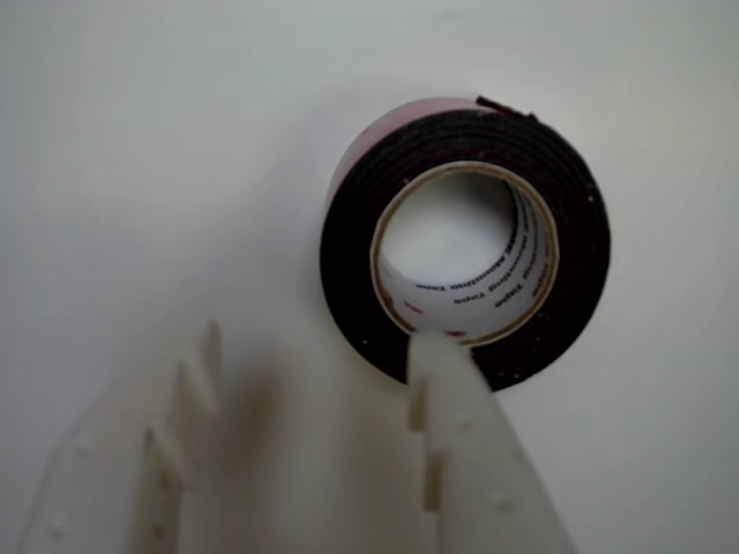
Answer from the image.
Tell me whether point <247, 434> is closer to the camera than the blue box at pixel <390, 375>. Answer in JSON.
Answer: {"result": null}
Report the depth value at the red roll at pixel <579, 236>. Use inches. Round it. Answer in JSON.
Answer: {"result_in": 5}
